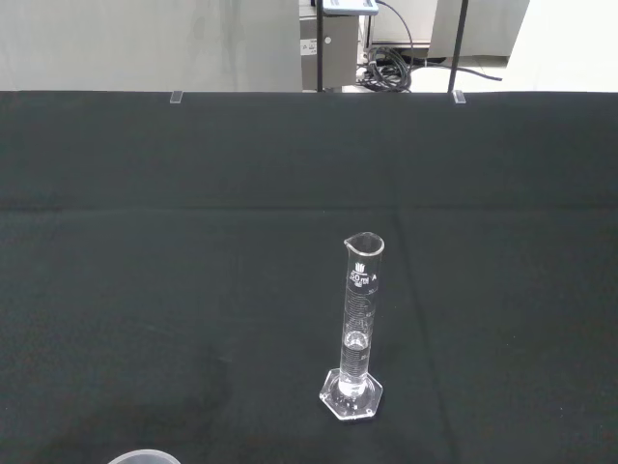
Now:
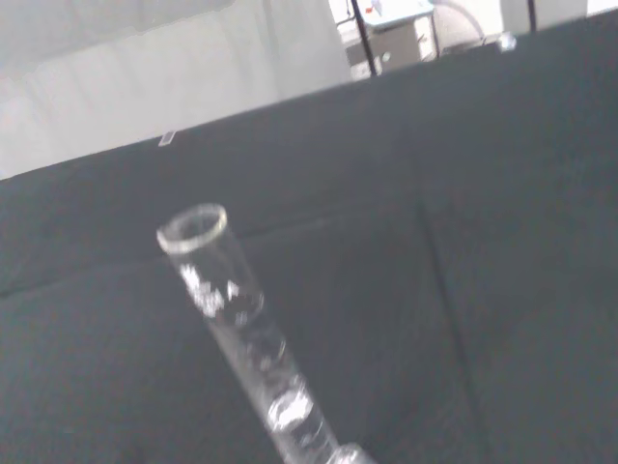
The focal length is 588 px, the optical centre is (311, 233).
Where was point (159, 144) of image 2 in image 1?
[170, 101]
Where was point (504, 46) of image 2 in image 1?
[458, 101]
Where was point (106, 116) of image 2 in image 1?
[65, 27]
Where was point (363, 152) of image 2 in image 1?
[354, 161]
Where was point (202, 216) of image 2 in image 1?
[370, 238]
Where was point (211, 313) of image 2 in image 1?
[359, 285]
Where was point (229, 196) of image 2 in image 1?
[247, 170]
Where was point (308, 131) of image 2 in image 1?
[308, 129]
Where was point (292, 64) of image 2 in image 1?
[251, 26]
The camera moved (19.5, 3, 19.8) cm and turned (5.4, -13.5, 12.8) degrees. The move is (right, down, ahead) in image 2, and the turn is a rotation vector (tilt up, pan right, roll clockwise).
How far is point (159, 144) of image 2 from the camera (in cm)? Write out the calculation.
In image 1: (170, 101)
Lens distortion: small
With the camera's turn undone = (170, 101) rotated by (-5.4, 13.5, -12.8) degrees = (293, 179)
Disparity in x = 293 - 159 = 134 px
Pixels from centre = 293 - 311 = -18 px
Depth = (focal length · move right - pixels from centre · move ahead) / disparity = (588 · 19.5 - (-18) · 19.8) / 134 = (11466 - (-356.4)) / 134 = 11822.4 / 134 = 88.2 cm
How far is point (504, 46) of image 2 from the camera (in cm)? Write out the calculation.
In image 1: (458, 101)
Lens distortion: small
With the camera's turn undone = (458, 101) rotated by (-5.4, 13.5, -12.8) degrees = (581, 102)
Disparity in x = 581 - 504 = 77 px
Pixels from centre = 581 - 311 = 270 px
Depth = (focal length · move right - pixels from centre · move ahead) / disparity = (588 · 19.5 - 270 · 19.8) / 77 = (11466 - 5346) / 77 = 6120 / 77 = 79.5 cm
